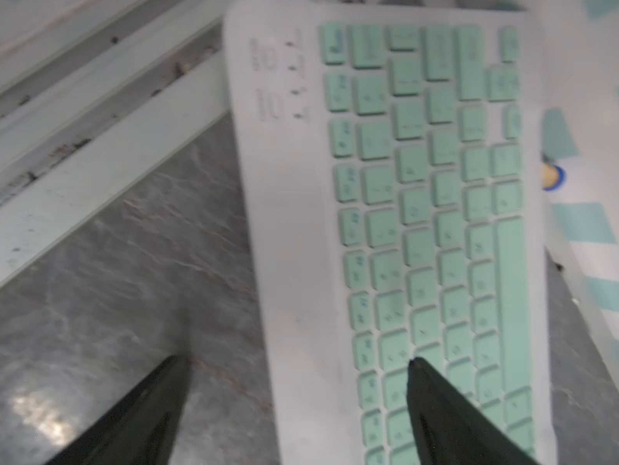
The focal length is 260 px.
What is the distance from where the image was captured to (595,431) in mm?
175

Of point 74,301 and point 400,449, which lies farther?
point 400,449

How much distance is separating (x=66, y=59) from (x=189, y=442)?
0.430 feet

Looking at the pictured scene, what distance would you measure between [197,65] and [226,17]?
0.018 meters

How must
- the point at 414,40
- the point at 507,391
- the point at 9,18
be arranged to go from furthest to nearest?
the point at 507,391
the point at 414,40
the point at 9,18

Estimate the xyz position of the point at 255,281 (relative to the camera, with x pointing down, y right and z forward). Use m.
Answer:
(0.018, -0.022, 0.101)

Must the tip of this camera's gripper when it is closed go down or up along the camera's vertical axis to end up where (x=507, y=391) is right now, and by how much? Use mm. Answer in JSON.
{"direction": "down", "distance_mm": 31}

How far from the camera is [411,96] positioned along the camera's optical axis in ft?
0.375

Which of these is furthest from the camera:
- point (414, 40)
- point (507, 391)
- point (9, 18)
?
point (507, 391)

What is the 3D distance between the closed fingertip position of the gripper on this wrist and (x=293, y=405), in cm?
1.8

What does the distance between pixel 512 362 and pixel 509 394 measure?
0.055 ft

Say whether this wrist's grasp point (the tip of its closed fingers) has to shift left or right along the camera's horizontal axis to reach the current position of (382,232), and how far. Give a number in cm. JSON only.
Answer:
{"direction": "right", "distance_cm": 3.8}

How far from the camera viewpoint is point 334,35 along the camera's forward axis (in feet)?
0.328

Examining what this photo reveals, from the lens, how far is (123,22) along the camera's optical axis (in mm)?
83

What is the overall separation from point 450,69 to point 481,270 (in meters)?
0.090

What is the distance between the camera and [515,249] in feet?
0.471

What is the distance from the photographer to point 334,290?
109 mm

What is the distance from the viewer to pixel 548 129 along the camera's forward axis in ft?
0.481

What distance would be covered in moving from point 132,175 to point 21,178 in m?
0.032

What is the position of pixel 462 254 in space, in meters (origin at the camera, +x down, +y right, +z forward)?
(0.010, 0.073, 0.132)

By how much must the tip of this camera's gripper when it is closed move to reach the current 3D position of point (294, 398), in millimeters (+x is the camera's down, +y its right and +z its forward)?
(14, 0, 9)

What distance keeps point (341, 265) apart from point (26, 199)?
10.9cm

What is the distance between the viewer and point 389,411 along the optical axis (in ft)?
0.407

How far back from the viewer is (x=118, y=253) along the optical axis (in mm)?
83

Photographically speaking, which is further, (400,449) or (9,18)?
(400,449)

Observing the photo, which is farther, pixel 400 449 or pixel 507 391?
pixel 507 391

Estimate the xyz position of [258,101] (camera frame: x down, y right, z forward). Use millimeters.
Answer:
(-44, -19, 91)
